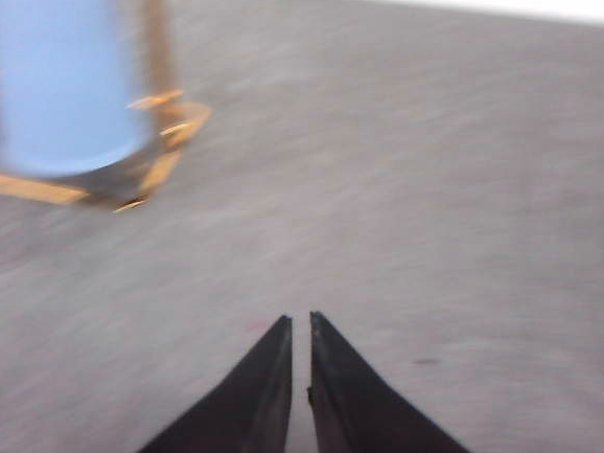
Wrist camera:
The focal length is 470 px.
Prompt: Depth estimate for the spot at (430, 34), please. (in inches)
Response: That's 21.9 inches.

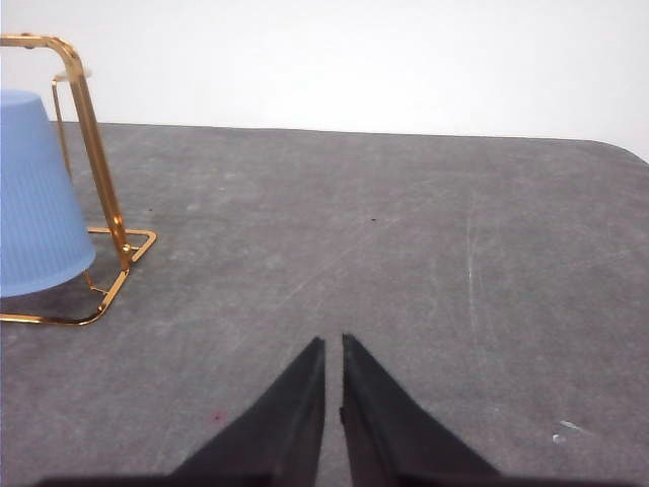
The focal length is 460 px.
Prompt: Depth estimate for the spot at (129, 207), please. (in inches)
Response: That's 18.3 inches.

